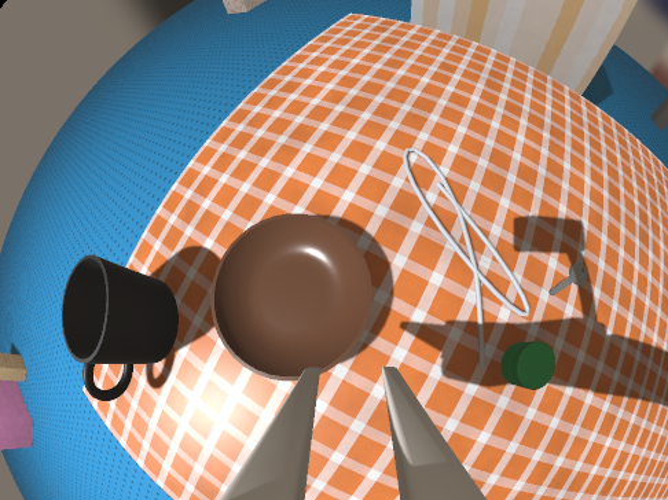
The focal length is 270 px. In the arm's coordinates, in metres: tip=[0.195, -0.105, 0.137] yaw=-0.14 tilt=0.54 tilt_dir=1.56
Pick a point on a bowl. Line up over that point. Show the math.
Bowl: pixel (292, 296)
Spot straight below the gripper: (358, 359)
Offset right in the picture ~ -0.048 m
Offset up in the picture ~ 0.046 m
Picture right, in the arm's axes = (cos(yaw), sin(yaw)) = (cos(-0.14), sin(-0.14)) = (0.990, -0.140)
Picture up, in the arm's axes = (-sin(yaw), cos(yaw)) = (0.140, 0.990)
Move = offset right * picture right + offset up * picture up = -0.048 * (0.990, -0.140) + 0.046 * (0.140, 0.990) = (-0.041, 0.052) m
New position = tip + move = (0.195, -0.105) + (-0.041, 0.052) = (0.154, -0.053) m
Distance to move = sqrt((-0.041)**2 + 0.052**2) = 0.066 m
Lined up to begin with (within 0.02 m)? 0.066 >= 0.02, so no
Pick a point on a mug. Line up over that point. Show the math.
Mug: pixel (128, 320)
Spot straight below the gripper: (358, 359)
Offset right in the picture ~ -0.158 m
Offset up in the picture ~ 0.017 m
Picture right, in the arm's axes = (cos(yaw), sin(yaw)) = (cos(-0.14), sin(-0.14)) = (0.990, -0.140)
Picture up, in the arm's axes = (-sin(yaw), cos(yaw)) = (0.140, 0.990)
Move = offset right * picture right + offset up * picture up = -0.158 * (0.990, -0.140) + 0.017 * (0.140, 0.990) = (-0.154, 0.039) m
New position = tip + move = (0.195, -0.105) + (-0.154, 0.039) = (0.041, -0.066) m
Distance to move = sqrt((-0.154)**2 + 0.039**2) = 0.159 m
Lined up to begin with (within 0.02 m)? 0.159 >= 0.02, so no
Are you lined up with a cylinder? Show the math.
Cylinder: pixel (528, 364)
Spot straight below the gripper: (358, 359)
Offset right in the picture ~ 0.116 m
Offset up in the picture ~ -0.012 m
Picture right, in the arm's axes = (cos(yaw), sin(yaw)) = (cos(-0.14), sin(-0.14)) = (0.990, -0.140)
Picture up, in the arm's axes = (-sin(yaw), cos(yaw)) = (0.140, 0.990)
Move = offset right * picture right + offset up * picture up = 0.116 * (0.990, -0.140) + (-0.012) * (0.140, 0.990) = (0.113, -0.028) m
New position = tip + move = (0.195, -0.105) + (0.113, -0.028) = (0.308, -0.133) m
Distance to move = sqrt(0.113**2 + (-0.028)**2) = 0.116 m
Lined up (within 0.02 m)? 0.116 >= 0.02, so no
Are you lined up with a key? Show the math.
Key: pixel (575, 278)
Spot straight below the gripper: (358, 359)
Offset right in the picture ~ 0.192 m
Offset up in the picture ~ 0.049 m
Picture right, in the arm's axes = (cos(yaw), sin(yaw)) = (cos(-0.14), sin(-0.14)) = (0.990, -0.140)
Picture up, in the arm's axes = (-sin(yaw), cos(yaw)) = (0.140, 0.990)
Move = offset right * picture right + offset up * picture up = 0.192 * (0.990, -0.140) + 0.049 * (0.140, 0.990) = (0.197, 0.022) m
New position = tip + move = (0.195, -0.105) + (0.197, 0.022) = (0.392, -0.083) m
Distance to move = sqrt(0.197**2 + 0.022**2) = 0.198 m
Lined up (within 0.02 m)? 0.198 >= 0.02, so no
